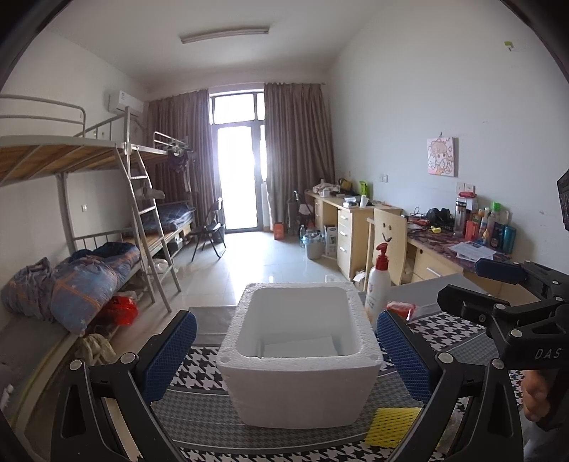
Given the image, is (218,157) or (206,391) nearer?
(206,391)

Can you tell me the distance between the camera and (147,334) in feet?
4.463

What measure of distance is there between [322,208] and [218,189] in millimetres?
1925

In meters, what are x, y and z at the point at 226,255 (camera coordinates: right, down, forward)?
(-0.817, 0.106, 2.949)

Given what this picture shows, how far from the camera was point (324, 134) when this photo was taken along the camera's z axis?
3455 millimetres

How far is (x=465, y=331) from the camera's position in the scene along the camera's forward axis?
1.199 feet

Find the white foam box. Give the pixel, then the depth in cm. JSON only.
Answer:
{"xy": [299, 359], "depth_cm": 19.9}

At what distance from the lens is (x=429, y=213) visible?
126.1 cm

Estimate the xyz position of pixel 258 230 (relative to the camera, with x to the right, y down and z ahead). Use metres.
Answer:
(-0.506, -0.321, 3.990)

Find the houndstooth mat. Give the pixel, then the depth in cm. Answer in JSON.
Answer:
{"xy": [199, 366], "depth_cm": 35.8}

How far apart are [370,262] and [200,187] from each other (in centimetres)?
300.0

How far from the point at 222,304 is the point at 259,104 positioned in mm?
3371

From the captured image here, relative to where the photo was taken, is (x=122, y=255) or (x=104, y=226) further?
(x=104, y=226)

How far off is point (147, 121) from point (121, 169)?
8.808 feet

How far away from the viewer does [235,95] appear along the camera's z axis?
3186 mm

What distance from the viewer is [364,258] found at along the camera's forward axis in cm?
198.6

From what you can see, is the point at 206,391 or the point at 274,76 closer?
the point at 206,391

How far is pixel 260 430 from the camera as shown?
0.779 feet

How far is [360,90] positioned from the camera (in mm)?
2181
